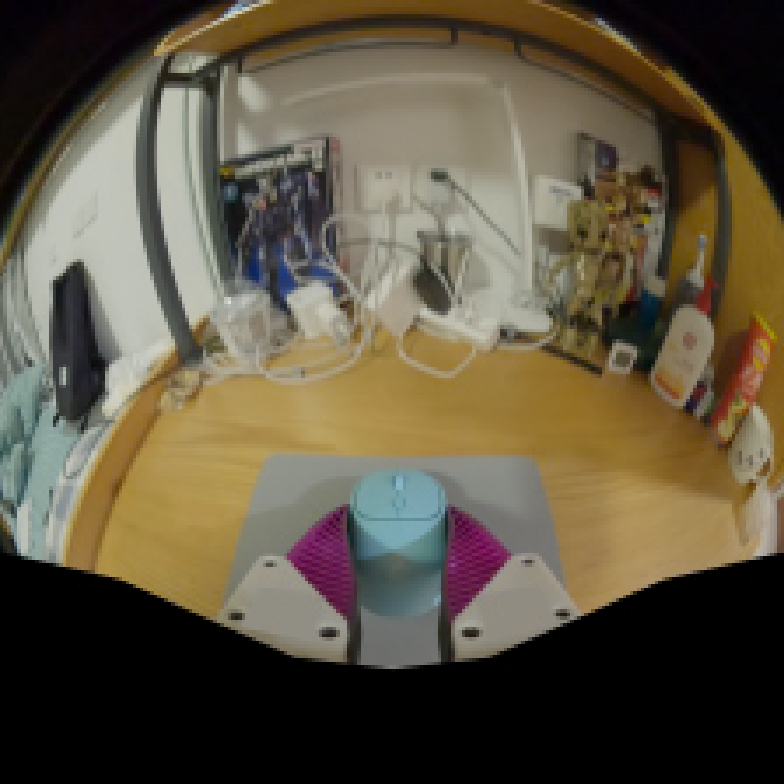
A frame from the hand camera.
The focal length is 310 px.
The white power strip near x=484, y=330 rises 1.7 in from the work surface.
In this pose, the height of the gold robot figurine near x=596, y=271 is 8.6 in.
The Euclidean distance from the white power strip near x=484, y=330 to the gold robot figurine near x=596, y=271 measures 9.0 in.
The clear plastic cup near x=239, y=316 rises 3.8 in from the work surface.
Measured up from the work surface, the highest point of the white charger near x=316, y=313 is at 2.4 in.
